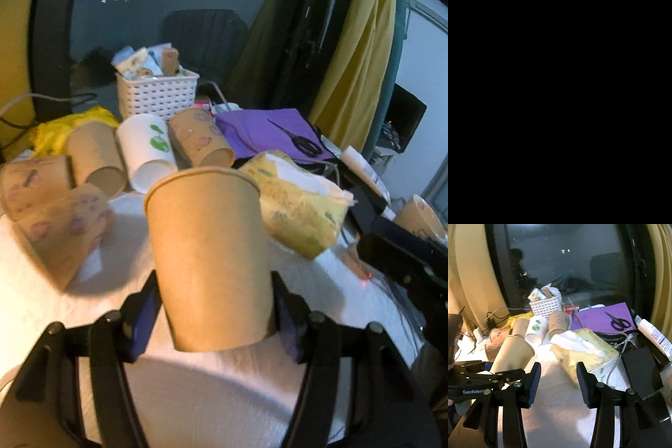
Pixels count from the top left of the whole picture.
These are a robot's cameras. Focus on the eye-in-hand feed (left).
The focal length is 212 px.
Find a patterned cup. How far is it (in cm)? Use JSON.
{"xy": [201, 138], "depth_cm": 23.7}
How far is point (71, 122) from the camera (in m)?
0.210
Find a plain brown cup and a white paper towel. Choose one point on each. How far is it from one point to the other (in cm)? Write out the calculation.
Plain brown cup: pixel (211, 255), depth ≈ 8.9 cm
White paper towel: pixel (306, 177), depth ≈ 18.8 cm
Gap in the image plane ≈ 10.8 cm
Depth gap = 18.8 − 8.9 = 9.9 cm
Straight-line distance = √(gap in the image plane² + depth gap²) = √(10.8² + 9.9²) = 14.7 cm
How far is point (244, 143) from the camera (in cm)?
29.5
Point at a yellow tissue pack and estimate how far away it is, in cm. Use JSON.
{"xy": [301, 207], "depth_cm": 18.9}
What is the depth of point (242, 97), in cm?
78.1
